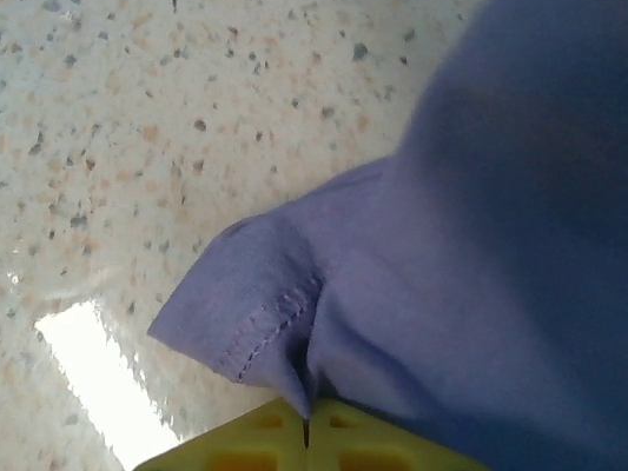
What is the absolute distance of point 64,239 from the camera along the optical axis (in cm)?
10.1

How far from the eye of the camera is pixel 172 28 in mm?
107

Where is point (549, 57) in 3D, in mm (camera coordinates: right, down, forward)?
(50, -38, 100)

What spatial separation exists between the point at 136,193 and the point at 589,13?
0.105m

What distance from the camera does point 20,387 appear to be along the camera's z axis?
9.7cm

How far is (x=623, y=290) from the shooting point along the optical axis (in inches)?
3.73

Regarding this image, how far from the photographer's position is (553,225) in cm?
9.7

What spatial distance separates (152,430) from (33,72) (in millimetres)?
86

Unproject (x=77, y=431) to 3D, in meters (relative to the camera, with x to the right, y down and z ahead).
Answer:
(-0.051, 0.042, 0.096)

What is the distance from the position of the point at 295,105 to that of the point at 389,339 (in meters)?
0.055

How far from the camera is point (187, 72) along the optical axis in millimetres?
106

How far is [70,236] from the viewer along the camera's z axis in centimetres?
10.1

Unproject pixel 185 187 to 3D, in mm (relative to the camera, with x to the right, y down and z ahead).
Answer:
(-29, -11, 102)

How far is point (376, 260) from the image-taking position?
9.5 cm

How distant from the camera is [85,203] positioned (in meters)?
0.102

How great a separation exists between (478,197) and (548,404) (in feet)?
0.146

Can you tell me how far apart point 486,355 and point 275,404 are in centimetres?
4.4
